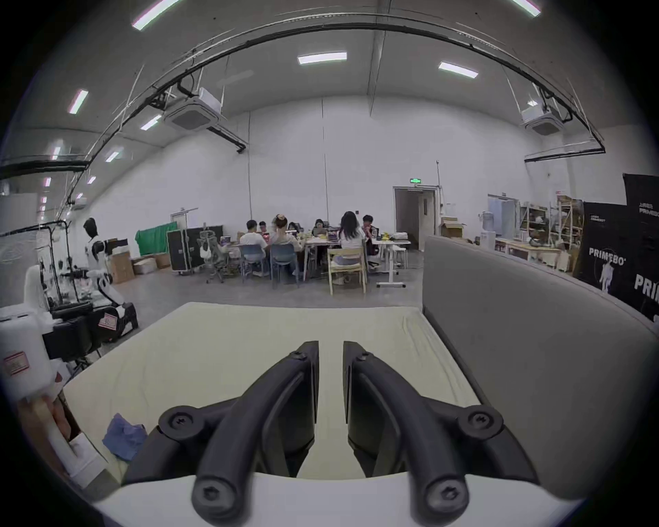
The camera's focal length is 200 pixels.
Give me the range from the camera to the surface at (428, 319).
1.11 metres

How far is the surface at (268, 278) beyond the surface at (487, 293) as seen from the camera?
3.54 metres

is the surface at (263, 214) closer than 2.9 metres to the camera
Nope

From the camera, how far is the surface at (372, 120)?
5.07 metres

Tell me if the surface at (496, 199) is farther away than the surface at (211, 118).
Yep

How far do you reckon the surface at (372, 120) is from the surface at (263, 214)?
4.72 metres

